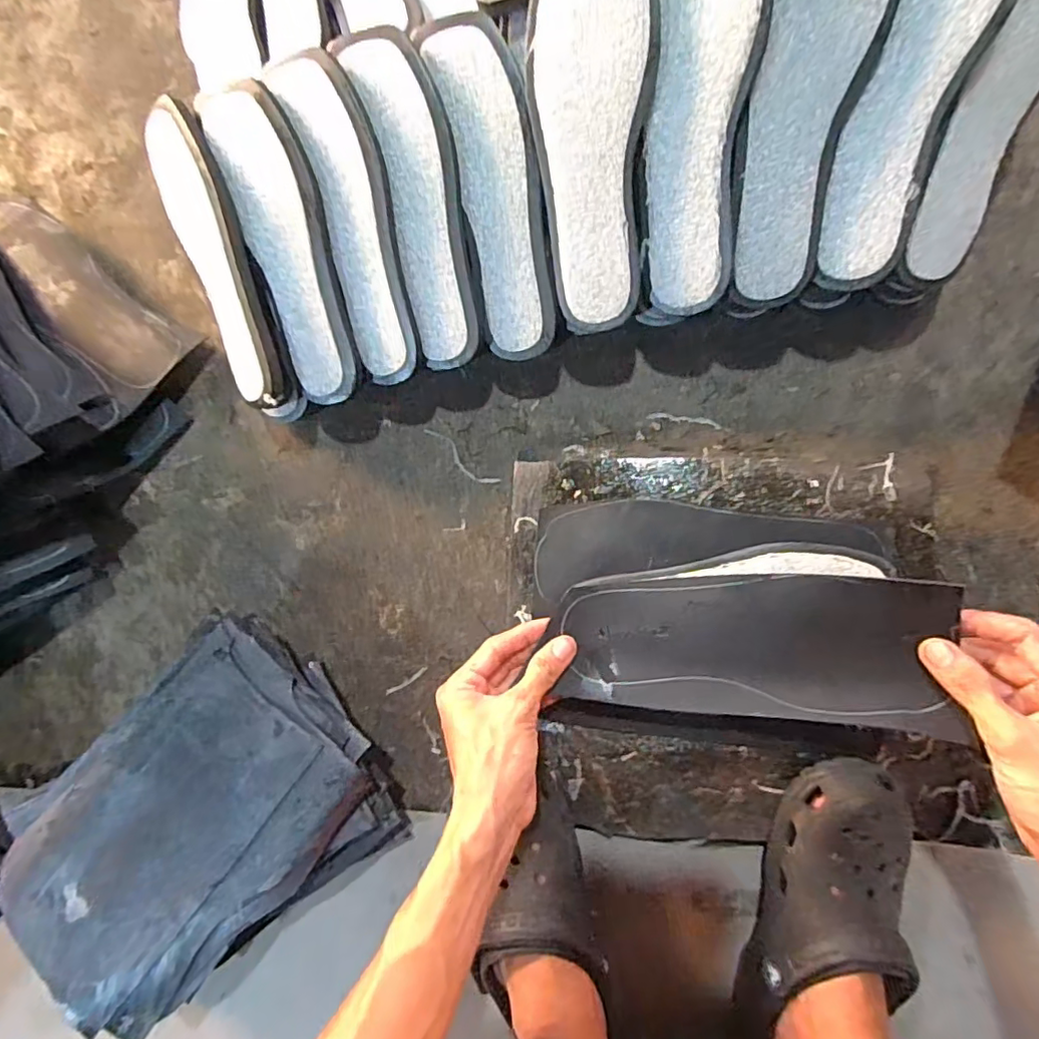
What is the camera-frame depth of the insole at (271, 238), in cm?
47.1
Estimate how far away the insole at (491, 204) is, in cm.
45.3
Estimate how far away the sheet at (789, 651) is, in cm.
40.8
